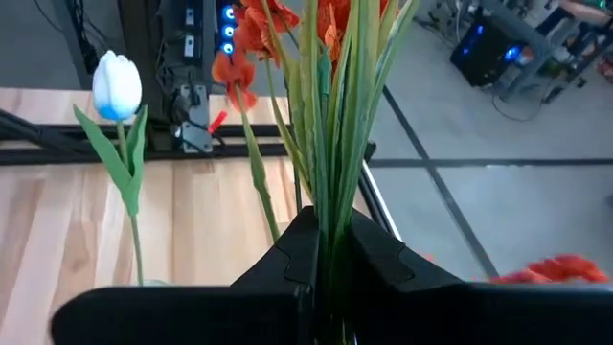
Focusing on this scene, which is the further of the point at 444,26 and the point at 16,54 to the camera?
the point at 444,26

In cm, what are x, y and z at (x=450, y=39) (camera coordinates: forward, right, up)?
(346.5, 162.4, 144.9)

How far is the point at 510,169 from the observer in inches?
89.24

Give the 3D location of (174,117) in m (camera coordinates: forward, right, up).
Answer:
(0.510, -0.214, 0.085)

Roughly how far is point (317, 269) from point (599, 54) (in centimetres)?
372.0

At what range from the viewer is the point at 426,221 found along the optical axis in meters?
1.756

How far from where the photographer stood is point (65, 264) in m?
0.418

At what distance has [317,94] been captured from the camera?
0.104 metres

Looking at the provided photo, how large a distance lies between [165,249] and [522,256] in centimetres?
196.3

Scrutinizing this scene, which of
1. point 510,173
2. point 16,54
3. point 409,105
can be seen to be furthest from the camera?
point 409,105

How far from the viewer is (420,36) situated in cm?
342.5

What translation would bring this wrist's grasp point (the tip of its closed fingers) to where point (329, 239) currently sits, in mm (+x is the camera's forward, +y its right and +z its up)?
(-15, -3, -3)

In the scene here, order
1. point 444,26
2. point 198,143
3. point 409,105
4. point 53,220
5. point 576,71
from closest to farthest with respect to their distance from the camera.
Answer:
point 53,220
point 198,143
point 409,105
point 576,71
point 444,26

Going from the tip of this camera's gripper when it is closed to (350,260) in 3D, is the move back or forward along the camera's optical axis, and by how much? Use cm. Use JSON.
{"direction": "back", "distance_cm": 2.4}

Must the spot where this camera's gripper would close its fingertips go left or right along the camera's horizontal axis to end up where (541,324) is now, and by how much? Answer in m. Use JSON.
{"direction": "right", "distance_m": 0.017}

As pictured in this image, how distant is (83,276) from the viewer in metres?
0.415

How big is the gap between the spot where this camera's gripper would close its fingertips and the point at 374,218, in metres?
0.498

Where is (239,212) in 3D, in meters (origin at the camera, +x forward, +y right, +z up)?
(0.533, -0.112, -0.073)

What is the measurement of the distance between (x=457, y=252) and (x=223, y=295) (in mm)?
1876

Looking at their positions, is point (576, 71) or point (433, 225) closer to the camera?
point (433, 225)

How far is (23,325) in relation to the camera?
36.8 cm

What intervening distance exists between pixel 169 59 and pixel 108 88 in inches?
9.19

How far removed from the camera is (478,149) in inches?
91.39

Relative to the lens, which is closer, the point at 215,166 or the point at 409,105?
the point at 215,166

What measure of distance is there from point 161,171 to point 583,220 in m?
2.643

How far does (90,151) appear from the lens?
515mm

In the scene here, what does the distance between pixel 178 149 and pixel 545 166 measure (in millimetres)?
2772
